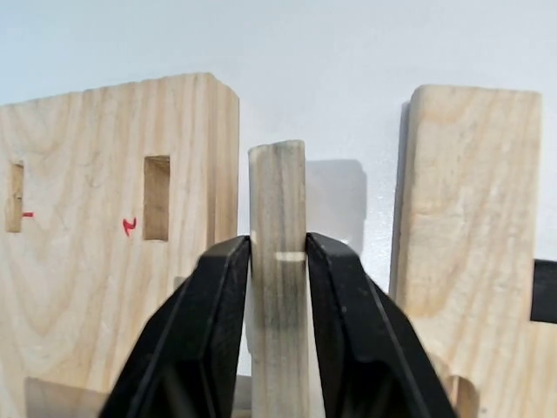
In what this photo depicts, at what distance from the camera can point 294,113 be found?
0.125m

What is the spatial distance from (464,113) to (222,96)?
9.7 centimetres

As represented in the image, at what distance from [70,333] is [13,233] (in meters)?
0.062

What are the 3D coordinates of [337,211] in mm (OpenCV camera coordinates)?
(26, -6, 119)

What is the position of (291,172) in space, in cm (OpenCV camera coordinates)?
(0.5, -1.9, 9.6)

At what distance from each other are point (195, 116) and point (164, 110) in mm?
15

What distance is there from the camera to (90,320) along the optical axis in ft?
0.411

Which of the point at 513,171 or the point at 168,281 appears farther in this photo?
the point at 168,281

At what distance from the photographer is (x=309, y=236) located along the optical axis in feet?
0.330

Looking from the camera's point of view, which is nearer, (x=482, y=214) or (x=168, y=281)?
(x=482, y=214)

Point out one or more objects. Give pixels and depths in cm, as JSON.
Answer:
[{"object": "leg", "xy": [278, 182], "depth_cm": 9.7}]

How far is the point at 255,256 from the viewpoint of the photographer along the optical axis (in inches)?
4.05

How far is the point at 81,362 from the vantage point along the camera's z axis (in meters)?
0.126

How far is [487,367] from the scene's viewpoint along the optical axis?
9.3cm

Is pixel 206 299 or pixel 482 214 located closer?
pixel 206 299

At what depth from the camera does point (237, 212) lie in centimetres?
13.4

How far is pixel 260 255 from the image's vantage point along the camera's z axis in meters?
0.101
